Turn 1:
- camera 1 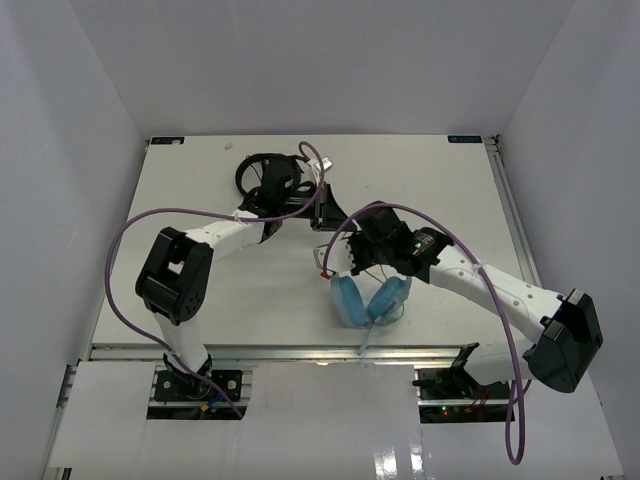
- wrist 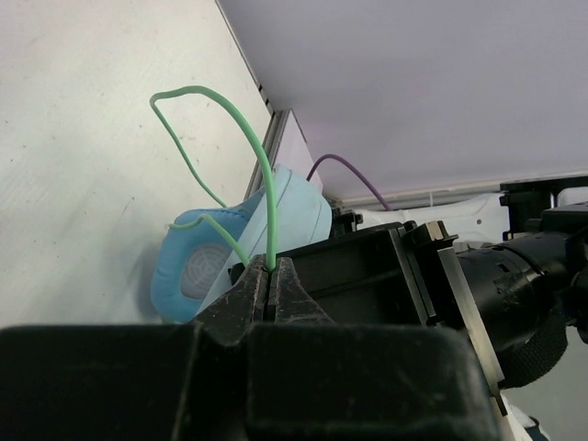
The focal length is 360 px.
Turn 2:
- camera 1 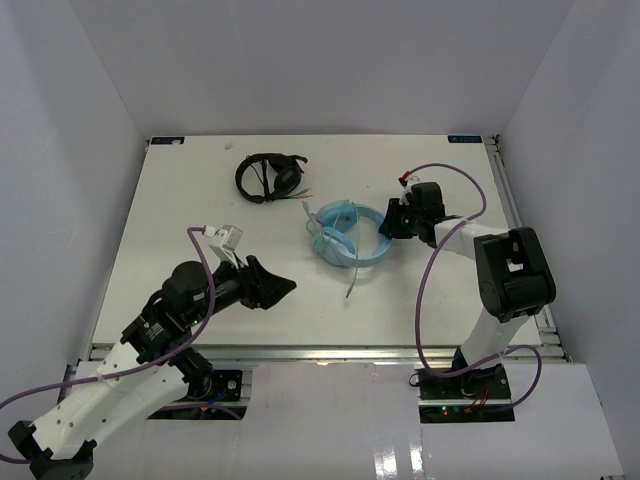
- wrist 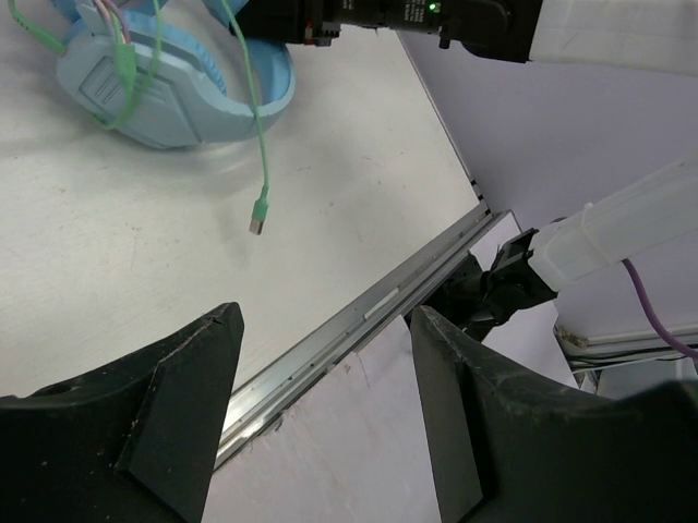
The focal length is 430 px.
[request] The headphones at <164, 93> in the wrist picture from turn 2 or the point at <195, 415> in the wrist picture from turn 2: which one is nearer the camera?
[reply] the point at <195, 415> in the wrist picture from turn 2
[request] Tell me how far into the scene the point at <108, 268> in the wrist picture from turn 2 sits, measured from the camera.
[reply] around 32.1 centimetres
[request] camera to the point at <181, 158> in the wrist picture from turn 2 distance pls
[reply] around 38.5 centimetres
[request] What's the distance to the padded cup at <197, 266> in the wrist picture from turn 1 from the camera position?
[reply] around 30.4 centimetres
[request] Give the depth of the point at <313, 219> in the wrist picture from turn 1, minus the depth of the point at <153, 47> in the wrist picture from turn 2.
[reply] -8.0 centimetres
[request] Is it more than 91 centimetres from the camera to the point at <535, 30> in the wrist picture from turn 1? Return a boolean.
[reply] false
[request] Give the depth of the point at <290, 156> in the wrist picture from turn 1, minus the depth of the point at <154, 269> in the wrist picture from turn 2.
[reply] 36.1 centimetres
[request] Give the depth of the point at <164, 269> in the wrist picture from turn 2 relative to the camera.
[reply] around 34.8 centimetres
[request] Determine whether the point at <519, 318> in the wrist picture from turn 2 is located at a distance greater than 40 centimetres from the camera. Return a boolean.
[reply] true
